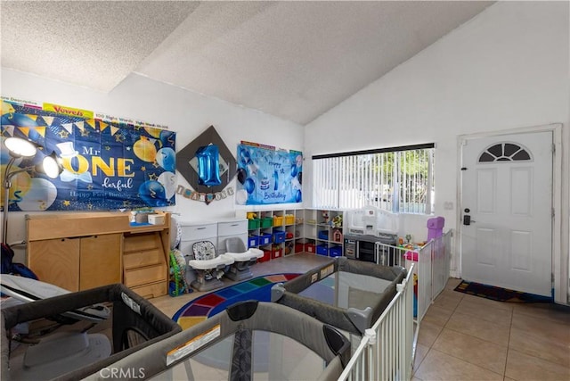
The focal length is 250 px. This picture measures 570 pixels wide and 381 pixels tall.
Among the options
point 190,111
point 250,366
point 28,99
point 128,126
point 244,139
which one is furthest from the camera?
point 244,139

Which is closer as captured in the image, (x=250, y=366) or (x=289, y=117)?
(x=250, y=366)

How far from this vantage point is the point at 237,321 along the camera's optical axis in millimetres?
1264

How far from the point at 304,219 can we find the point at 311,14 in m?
3.70

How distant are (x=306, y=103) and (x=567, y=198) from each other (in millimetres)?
4021

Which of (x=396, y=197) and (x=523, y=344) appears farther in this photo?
(x=396, y=197)

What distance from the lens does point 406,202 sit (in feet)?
14.5

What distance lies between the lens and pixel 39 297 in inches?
68.8

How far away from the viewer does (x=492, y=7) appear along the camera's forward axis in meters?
3.64

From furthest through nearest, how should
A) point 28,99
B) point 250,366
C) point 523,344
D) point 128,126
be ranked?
point 128,126 > point 28,99 > point 523,344 > point 250,366

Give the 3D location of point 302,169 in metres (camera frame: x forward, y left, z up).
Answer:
(5.87, -0.40, 0.47)

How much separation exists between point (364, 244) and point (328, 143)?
225cm

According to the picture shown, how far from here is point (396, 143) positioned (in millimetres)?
4488

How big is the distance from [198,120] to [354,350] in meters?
3.80

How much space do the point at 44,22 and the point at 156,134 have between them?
68.1 inches

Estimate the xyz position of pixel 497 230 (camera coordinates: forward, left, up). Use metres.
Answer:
(3.59, -3.00, -0.57)

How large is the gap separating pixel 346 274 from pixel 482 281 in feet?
9.18

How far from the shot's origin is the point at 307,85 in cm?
446

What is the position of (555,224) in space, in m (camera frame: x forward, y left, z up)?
(3.20, -3.41, -0.43)

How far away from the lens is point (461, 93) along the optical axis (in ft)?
12.6

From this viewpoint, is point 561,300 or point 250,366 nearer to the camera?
point 250,366

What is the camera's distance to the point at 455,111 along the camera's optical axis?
12.8ft

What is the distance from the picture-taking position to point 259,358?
1.47m
